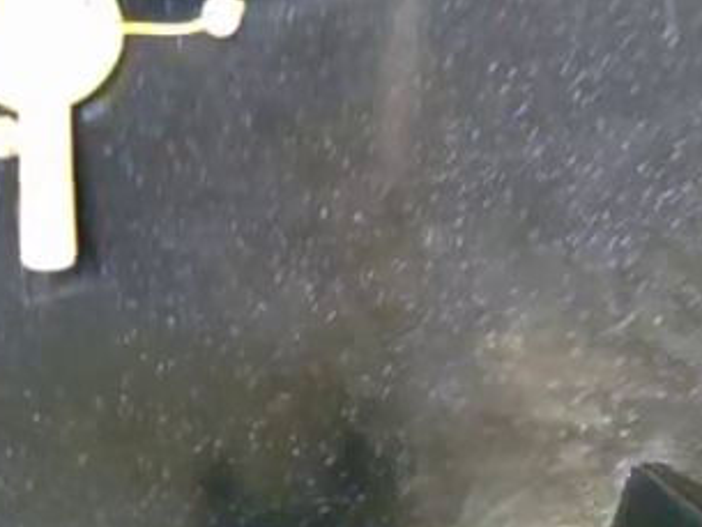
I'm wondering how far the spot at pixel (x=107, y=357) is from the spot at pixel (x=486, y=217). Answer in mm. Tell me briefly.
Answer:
Approximately 113mm.
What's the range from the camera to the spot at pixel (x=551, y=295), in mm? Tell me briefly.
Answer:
Close to 210mm.
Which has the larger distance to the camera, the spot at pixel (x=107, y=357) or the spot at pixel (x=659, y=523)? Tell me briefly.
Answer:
That would be the spot at pixel (x=107, y=357).
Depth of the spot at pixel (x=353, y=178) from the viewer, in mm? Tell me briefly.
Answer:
Close to 218mm.
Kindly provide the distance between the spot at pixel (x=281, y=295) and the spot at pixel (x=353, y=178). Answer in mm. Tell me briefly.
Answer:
Somewhere around 40mm.
